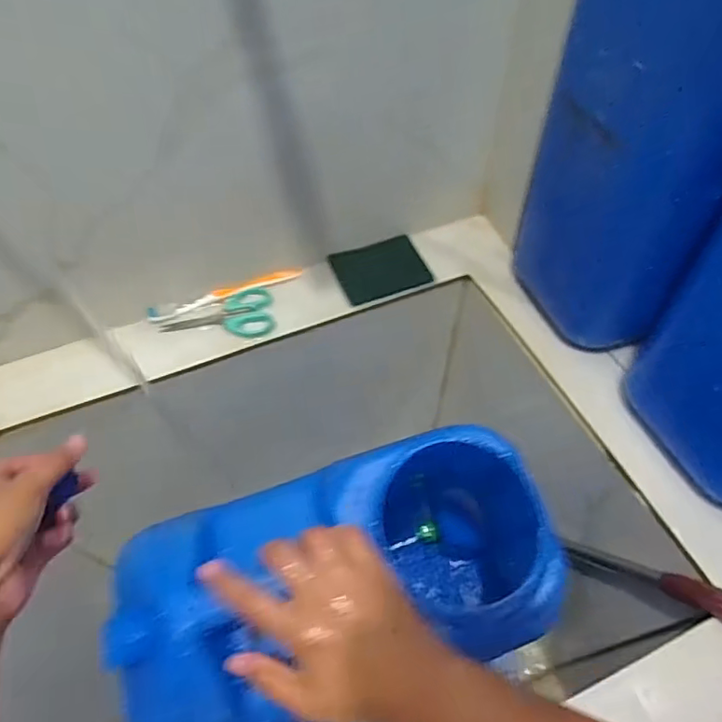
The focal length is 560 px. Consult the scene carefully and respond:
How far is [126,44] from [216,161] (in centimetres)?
11.4

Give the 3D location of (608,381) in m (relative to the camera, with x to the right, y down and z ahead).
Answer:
(0.249, 0.021, 0.566)

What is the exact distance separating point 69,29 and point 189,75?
9.2 centimetres

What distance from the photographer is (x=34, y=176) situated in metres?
0.487

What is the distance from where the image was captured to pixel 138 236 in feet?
1.838

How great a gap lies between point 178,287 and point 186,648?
376mm

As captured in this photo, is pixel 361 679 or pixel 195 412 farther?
pixel 195 412

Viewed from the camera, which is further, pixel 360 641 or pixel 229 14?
pixel 229 14

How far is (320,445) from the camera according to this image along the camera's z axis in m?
0.689

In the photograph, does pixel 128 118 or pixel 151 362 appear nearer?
pixel 128 118

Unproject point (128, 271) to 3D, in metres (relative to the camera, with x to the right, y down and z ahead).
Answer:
(-0.241, -0.092, 0.582)

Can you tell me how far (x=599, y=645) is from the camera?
69.8cm

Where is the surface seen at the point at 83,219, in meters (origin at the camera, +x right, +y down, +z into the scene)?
(-0.260, -0.132, 0.527)

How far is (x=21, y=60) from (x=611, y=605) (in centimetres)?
81.6

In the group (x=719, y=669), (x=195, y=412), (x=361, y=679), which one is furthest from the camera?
(x=195, y=412)

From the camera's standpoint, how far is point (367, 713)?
322mm

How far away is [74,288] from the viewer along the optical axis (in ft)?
1.854

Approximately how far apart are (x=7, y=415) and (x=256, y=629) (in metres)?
0.393

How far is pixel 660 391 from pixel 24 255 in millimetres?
592

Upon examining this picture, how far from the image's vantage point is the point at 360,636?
1.105ft

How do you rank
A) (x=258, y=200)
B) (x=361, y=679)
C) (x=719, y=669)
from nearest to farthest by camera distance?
(x=361, y=679) → (x=719, y=669) → (x=258, y=200)

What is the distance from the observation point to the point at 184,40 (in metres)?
0.456

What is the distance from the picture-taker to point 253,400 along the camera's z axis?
66.9 centimetres
